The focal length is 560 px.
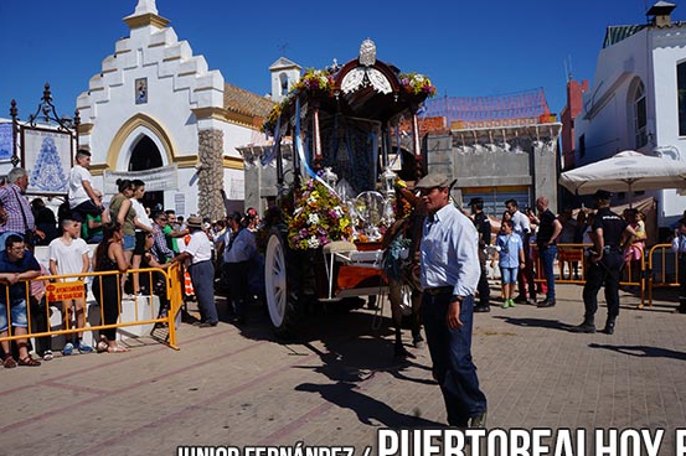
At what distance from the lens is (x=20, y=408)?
522 cm

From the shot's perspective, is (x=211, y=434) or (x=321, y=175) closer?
(x=211, y=434)

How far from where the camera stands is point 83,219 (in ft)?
31.2

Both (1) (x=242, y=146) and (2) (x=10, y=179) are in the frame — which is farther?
(1) (x=242, y=146)

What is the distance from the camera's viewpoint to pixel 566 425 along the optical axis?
167 inches

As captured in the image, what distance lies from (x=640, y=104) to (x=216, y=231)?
550 inches

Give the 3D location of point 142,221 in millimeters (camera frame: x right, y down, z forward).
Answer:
(-3186, -107, 8994)

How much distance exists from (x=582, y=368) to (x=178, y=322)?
20.6 feet

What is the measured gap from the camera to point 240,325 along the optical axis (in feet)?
30.6

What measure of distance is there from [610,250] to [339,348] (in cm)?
391

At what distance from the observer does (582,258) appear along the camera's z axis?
1164 centimetres

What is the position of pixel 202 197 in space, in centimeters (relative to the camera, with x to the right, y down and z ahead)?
(-536, -116, 2168)

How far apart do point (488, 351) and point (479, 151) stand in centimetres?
1343

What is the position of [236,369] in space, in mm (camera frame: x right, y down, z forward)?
(-1207, 1609, 6380)

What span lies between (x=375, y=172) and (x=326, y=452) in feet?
18.5

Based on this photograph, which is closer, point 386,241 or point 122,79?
point 386,241

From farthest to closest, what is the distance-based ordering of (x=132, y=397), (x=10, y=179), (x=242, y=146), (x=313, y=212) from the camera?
(x=242, y=146) > (x=10, y=179) > (x=313, y=212) > (x=132, y=397)

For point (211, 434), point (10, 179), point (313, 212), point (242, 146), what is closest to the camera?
point (211, 434)

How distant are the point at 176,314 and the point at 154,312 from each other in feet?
1.13

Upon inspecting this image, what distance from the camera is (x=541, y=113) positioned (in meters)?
19.3

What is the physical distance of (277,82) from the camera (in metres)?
29.6

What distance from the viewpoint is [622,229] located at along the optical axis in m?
7.62

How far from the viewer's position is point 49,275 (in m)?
7.42
